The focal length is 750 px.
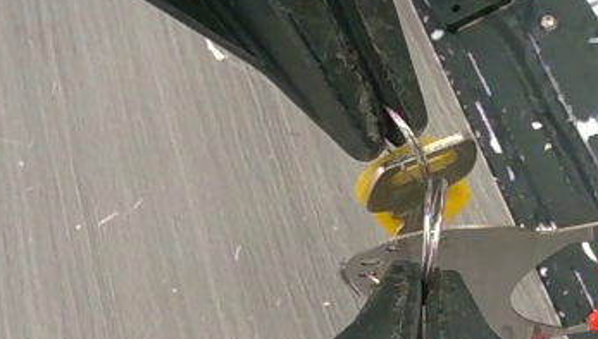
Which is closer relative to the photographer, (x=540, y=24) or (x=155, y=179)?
(x=540, y=24)

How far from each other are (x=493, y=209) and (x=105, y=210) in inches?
11.36

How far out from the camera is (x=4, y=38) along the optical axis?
69.8 centimetres

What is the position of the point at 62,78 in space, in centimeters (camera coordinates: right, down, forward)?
(-18.7, -7.3, 64.7)

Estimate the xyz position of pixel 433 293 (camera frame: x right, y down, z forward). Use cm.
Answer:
(2.3, 2.1, 12.4)

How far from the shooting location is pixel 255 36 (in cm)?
14.5

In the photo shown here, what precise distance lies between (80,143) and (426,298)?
1.722 feet

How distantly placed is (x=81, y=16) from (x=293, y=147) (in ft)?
0.827

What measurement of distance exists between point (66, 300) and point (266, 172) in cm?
17.0

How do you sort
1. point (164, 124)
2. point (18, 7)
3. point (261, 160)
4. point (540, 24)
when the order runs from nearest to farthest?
1. point (540, 24)
2. point (261, 160)
3. point (164, 124)
4. point (18, 7)

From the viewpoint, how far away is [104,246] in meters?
0.563

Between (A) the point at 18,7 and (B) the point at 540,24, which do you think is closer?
(B) the point at 540,24

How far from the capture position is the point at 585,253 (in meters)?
0.411

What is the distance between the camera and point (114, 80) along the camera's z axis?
2.043 feet

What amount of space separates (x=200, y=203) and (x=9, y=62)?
25.1cm

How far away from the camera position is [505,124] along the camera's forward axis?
0.461m

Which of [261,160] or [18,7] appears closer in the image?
[261,160]

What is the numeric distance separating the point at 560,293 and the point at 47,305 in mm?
362

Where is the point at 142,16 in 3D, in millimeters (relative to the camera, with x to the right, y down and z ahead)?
(-123, -124, 637)

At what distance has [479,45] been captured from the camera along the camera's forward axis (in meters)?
0.490

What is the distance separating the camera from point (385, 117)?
0.137 m

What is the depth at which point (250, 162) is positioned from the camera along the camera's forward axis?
0.536 metres

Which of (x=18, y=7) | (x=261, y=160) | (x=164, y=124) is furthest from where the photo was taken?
(x=18, y=7)
